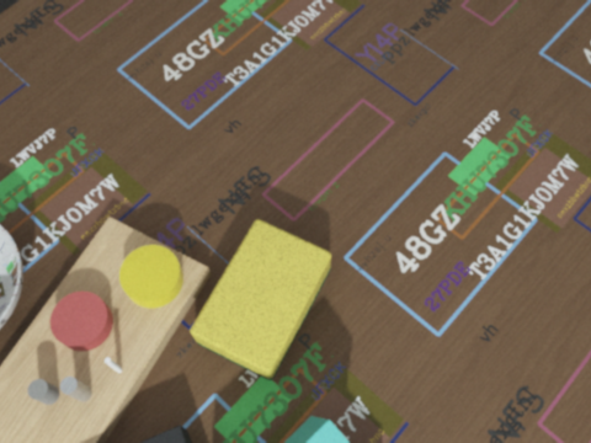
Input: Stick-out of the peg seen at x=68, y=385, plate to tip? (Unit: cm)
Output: 3
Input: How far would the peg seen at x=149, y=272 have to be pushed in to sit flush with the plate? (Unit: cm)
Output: 2
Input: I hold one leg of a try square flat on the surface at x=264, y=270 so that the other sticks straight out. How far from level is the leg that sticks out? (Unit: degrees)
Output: 90
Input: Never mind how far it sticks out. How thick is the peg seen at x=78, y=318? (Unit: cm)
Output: 4
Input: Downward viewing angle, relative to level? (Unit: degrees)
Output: 65
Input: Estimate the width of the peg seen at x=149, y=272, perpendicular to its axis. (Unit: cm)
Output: 5
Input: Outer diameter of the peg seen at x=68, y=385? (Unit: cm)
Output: 1
